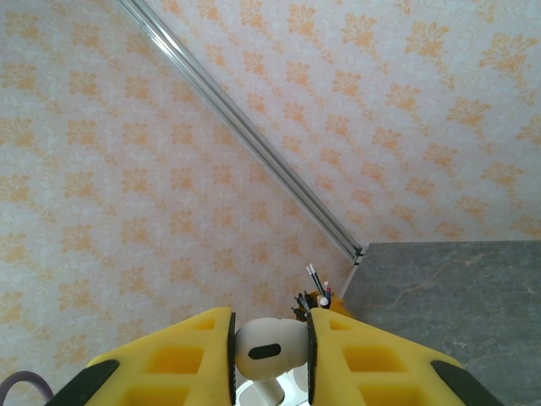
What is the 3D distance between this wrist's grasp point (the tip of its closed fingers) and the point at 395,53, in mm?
482

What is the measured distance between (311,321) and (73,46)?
721mm

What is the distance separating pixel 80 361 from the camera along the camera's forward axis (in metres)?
0.553

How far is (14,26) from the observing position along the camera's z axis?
0.562 metres

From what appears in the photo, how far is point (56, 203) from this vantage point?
0.561 m

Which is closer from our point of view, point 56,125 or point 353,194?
point 56,125

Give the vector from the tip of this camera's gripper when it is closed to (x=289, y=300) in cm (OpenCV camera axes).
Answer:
(3.8, 21.0, 71.2)

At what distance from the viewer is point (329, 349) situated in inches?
2.65

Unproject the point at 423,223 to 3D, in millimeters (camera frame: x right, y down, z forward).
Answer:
(322, 50, 706)

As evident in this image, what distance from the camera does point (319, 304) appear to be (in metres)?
0.642

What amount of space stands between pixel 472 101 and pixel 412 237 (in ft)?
1.244

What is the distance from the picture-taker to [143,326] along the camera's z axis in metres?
0.614

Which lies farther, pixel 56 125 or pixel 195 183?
pixel 195 183

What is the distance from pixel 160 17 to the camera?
678 mm

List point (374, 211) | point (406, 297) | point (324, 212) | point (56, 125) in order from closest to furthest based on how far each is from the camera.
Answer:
point (56, 125) → point (406, 297) → point (374, 211) → point (324, 212)

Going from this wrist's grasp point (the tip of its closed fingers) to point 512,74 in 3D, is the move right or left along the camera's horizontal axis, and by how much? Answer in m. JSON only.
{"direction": "right", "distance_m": 0.298}

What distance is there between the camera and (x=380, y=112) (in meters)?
0.560

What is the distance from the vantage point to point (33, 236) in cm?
53.7

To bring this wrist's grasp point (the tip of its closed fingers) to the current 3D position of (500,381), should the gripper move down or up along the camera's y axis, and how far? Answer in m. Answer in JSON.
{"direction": "down", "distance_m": 0.222}

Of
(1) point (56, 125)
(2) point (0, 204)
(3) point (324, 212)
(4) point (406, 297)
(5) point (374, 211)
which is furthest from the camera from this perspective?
(3) point (324, 212)

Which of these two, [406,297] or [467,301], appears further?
[406,297]

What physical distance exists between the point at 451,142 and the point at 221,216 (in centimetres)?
46.9

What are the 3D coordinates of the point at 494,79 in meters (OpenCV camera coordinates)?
(0.287, -0.156, 0.424)

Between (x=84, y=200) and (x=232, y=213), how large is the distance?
296 millimetres

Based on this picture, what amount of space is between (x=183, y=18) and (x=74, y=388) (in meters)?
0.718

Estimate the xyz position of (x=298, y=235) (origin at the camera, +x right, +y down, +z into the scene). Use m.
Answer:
(0.064, 0.090, 0.846)

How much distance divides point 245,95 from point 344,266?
1.732 feet
